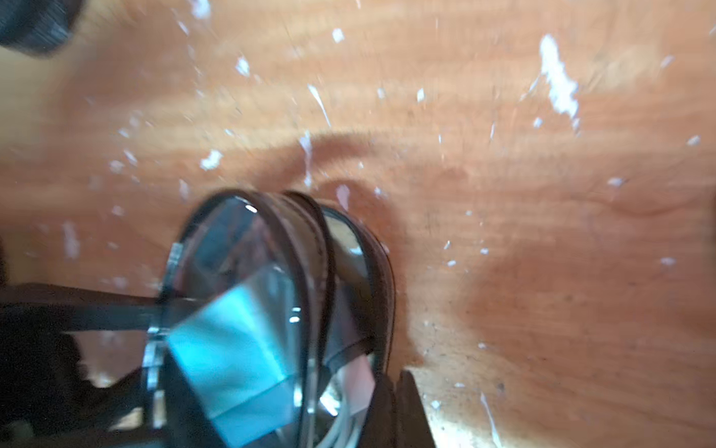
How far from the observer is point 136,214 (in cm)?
19.2

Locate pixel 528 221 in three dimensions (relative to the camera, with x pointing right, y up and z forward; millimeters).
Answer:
(61, 1, 115)

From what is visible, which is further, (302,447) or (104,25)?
(104,25)

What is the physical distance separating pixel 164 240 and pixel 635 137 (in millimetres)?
207

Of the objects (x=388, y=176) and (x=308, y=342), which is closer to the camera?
(x=308, y=342)

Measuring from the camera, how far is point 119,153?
0.199 meters

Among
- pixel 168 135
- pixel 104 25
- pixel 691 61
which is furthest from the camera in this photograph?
pixel 104 25

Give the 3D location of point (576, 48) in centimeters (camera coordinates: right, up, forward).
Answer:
(7.7, 5.8, 10.9)

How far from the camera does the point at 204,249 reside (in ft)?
0.416

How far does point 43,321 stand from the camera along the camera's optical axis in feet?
0.475

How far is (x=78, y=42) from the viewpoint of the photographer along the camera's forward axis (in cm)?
21.8

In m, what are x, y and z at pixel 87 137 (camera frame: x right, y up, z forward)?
(-0.151, 0.047, 0.210)

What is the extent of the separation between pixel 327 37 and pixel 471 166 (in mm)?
84

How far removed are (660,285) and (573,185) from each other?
0.127ft

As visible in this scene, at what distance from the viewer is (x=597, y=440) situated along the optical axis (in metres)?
0.106

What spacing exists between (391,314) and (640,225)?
3.48 inches

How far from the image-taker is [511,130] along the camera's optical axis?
118 millimetres

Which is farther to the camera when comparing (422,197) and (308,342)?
(422,197)

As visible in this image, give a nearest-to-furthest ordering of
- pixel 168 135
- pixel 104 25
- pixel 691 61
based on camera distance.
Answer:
pixel 691 61 < pixel 168 135 < pixel 104 25

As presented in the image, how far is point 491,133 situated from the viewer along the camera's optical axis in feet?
0.396

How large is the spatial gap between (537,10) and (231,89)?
5.48 inches

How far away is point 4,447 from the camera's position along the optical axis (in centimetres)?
9.0

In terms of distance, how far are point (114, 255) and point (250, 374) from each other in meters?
0.128
